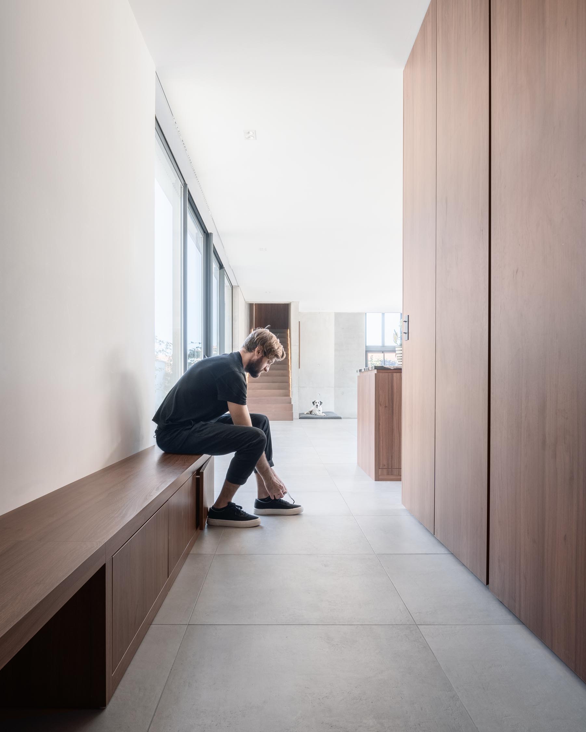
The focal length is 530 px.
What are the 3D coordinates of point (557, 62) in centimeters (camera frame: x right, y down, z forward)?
(76, -88, 152)

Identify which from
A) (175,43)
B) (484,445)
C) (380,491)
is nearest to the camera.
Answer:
(484,445)

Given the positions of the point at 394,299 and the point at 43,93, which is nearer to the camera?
the point at 43,93

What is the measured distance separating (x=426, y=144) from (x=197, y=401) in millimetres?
1851

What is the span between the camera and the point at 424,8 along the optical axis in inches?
109

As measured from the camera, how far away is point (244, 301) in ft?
40.1

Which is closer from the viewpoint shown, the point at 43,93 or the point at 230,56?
the point at 43,93

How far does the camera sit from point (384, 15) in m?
2.79

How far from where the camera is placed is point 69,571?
42.2 inches

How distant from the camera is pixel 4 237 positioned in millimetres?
1467

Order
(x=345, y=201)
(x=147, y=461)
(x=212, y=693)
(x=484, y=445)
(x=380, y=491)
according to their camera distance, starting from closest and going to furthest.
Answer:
(x=212, y=693)
(x=484, y=445)
(x=147, y=461)
(x=380, y=491)
(x=345, y=201)

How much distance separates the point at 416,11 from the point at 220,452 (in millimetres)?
2554

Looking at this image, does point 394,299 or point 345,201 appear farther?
point 394,299

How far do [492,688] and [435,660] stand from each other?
0.55 ft

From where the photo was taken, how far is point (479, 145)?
6.92 feet

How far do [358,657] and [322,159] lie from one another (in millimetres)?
4032

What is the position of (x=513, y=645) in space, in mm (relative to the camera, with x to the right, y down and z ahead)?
(651, 826, 1582)

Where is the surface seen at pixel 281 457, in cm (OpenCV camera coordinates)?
(-12, 95, 549)

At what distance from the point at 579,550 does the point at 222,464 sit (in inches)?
148

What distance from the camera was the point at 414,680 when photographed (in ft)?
4.55

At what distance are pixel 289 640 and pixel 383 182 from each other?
14.5 feet

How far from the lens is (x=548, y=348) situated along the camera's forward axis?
1566mm

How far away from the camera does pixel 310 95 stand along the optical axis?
11.6 feet
